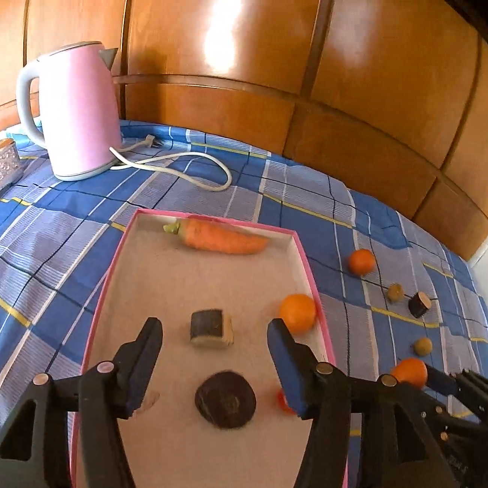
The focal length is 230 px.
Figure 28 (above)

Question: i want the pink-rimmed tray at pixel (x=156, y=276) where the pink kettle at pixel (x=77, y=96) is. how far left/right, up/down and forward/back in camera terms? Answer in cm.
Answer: 15 cm to the left, 27 cm up and 1 cm forward

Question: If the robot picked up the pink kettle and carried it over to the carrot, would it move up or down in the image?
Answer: down

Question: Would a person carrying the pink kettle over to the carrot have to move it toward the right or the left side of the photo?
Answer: right

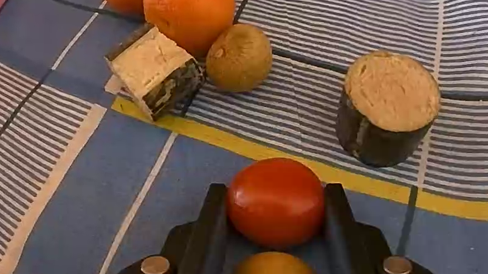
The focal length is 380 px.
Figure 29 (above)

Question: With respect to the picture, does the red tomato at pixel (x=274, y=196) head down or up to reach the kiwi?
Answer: up

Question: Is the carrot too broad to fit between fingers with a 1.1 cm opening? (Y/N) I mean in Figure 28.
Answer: Y

